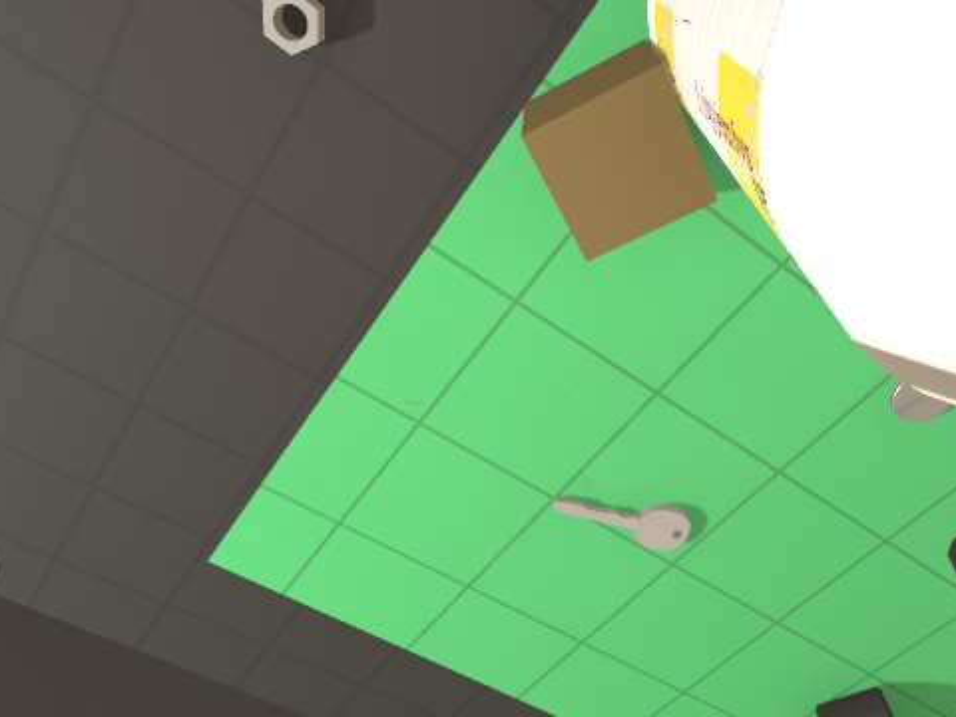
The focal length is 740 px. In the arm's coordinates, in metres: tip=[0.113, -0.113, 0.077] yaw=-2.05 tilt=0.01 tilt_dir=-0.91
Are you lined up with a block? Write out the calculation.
Block: at (616, 152)
Spot straight below the gripper: (514, 174)
Error right in the picture ~ 0.025 m
Error up in the picture ~ 0.015 m
Picture right, in the arm's axes = (cos(yaw), sin(yaw)) = (cos(-2.05), sin(-2.05)) = (-0.461, -0.887)
Picture up, in the arm's axes = (-sin(yaw), cos(yaw)) = (0.887, -0.461)
Move = error right * picture right + error up * picture up = 0.025 * (-0.461, -0.887) + 0.015 * (0.887, -0.461) = (0.002, -0.029) m
Target = tip + move = (0.113, -0.113) + (0.002, -0.029) = (0.115, -0.142) m
Length of the move = sqrt(0.002**2 + (-0.029)**2) = 0.029 m
Lined up (within 0.02 m)? 0.029 >= 0.02, so no
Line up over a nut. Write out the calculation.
Nut: at (283, 34)
Spot straight below the gripper: (514, 174)
Error right in the picture ~ -0.054 m
Error up in the picture ~ 0.037 m
Picture right, in the arm's axes = (cos(yaw), sin(yaw)) = (cos(-2.05), sin(-2.05)) = (-0.461, -0.887)
Picture up, in the arm's axes = (-sin(yaw), cos(yaw)) = (0.887, -0.461)
Move = error right * picture right + error up * picture up = -0.054 * (-0.461, -0.887) + 0.037 * (0.887, -0.461) = (0.058, 0.031) m
Target = tip + move = (0.113, -0.113) + (0.058, 0.031) = (0.171, -0.082) m
Length of the move = sqrt(0.058**2 + 0.031**2) = 0.066 m
Lined up before the move (within 0.02 m)? 0.066 >= 0.02, so no
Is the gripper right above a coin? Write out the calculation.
Coin: at (915, 405)
Spot straight below the gripper: (514, 174)
Error right in the picture ~ 0.126 m
Error up in the picture ~ -0.078 m
Picture right, in the arm's axes = (cos(yaw), sin(yaw)) = (cos(-2.05), sin(-2.05)) = (-0.461, -0.887)
Picture up, in the arm's axes = (-sin(yaw), cos(yaw)) = (0.887, -0.461)
Move = error right * picture right + error up * picture up = 0.126 * (-0.461, -0.887) + (-0.078) * (0.887, -0.461) = (-0.127, -0.076) m
Target = tip + move = (0.113, -0.113) + (-0.127, -0.076) = (-0.014, -0.189) m
Length of the move = sqrt((-0.127)**2 + (-0.076)**2) = 0.148 m
Lined up (within 0.02 m)? 0.148 >= 0.02, so no
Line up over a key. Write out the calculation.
Key: at (646, 524)
Spot straight below the gripper: (514, 174)
Error right in the picture ~ 0.041 m
Error up in the picture ~ -0.126 m
Picture right, in the arm's axes = (cos(yaw), sin(yaw)) = (cos(-2.05), sin(-2.05)) = (-0.461, -0.887)
Picture up, in the arm's axes = (-sin(yaw), cos(yaw)) = (0.887, -0.461)
Move = error right * picture right + error up * picture up = 0.041 * (-0.461, -0.887) + (-0.126) * (0.887, -0.461) = (-0.131, 0.022) m
Target = tip + move = (0.113, -0.113) + (-0.131, 0.022) = (-0.018, -0.091) m
Length of the move = sqrt((-0.131)**2 + 0.022**2) = 0.133 m
Lined up before the move (within 0.02 m)? 0.133 >= 0.02, so no
